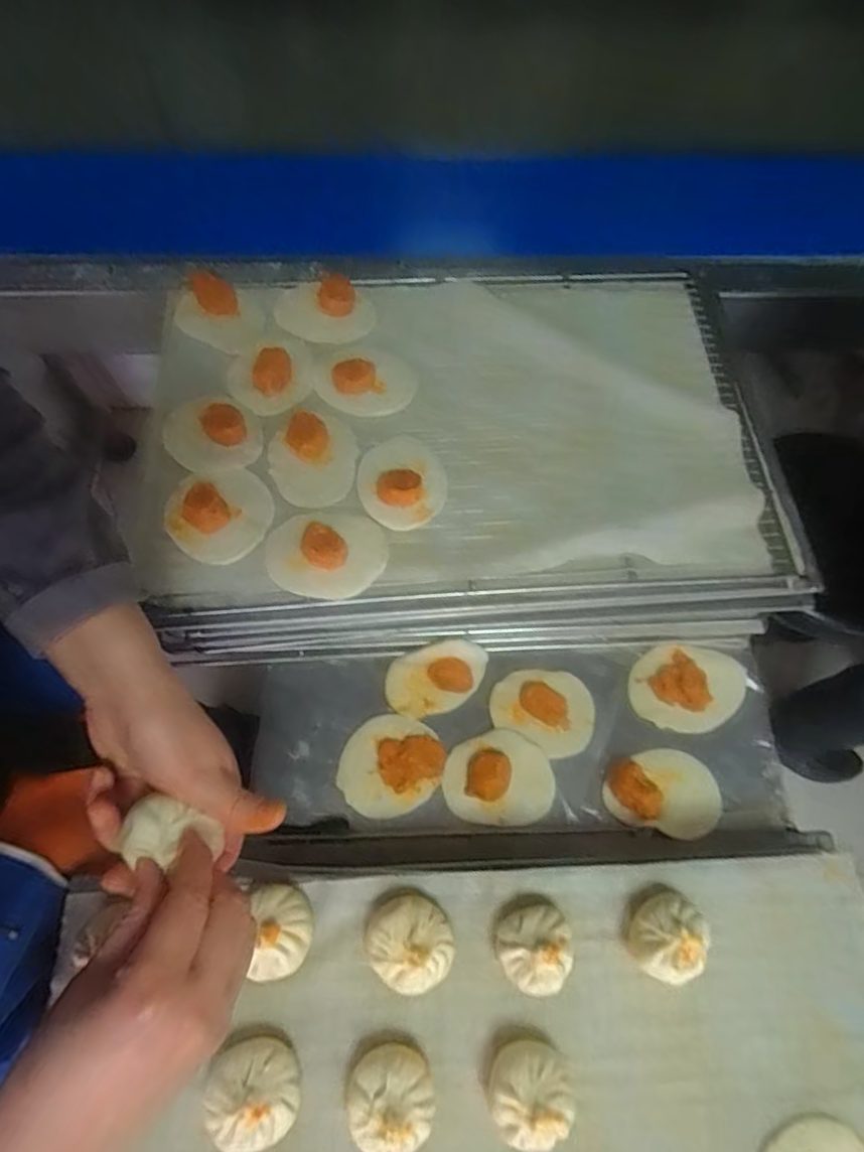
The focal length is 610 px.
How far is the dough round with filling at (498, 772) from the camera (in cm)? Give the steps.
Endpoints: (441, 780), (555, 780)
Real span ~ 10.7 cm
Apparent span = 555 - 441 = 114 px
Depth = focal length * real span / apparent span = 610 * 10.7 / 114 = 57.3 cm
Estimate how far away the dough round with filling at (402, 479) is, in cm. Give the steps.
Endpoints: (402, 437), (402, 532)
Real span ~ 9.0 cm
Apparent span = 532 - 437 = 95 px
Depth = focal length * real span / apparent span = 610 * 9.0 / 95 = 57.8 cm
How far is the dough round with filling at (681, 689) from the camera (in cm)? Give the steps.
Endpoints: (627, 681), (750, 681)
Real span ~ 12.4 cm
Apparent span = 750 - 627 = 123 px
Depth = focal length * real span / apparent span = 610 * 12.4 / 123 = 61.5 cm
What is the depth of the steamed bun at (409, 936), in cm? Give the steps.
Endpoints: (409, 888), (409, 997)
Real span ~ 7.7 cm
Apparent span = 997 - 888 = 109 px
Depth = focal length * real span / apparent span = 610 * 7.7 / 109 = 43.1 cm
